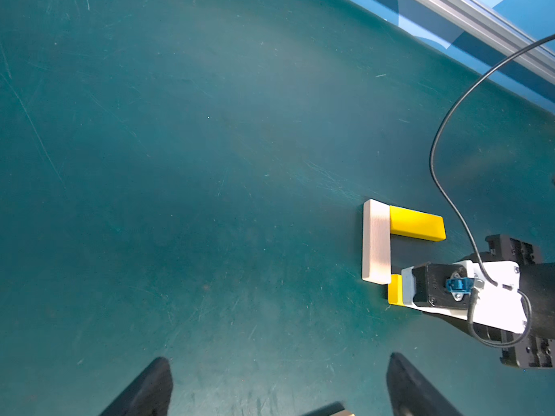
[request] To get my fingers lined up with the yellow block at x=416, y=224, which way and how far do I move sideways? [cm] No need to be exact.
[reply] Approximately 16 cm to the right.
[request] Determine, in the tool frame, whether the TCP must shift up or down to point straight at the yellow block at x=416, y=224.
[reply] You'd move down.
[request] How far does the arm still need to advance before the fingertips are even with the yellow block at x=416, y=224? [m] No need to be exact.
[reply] Something like 0.21 m.
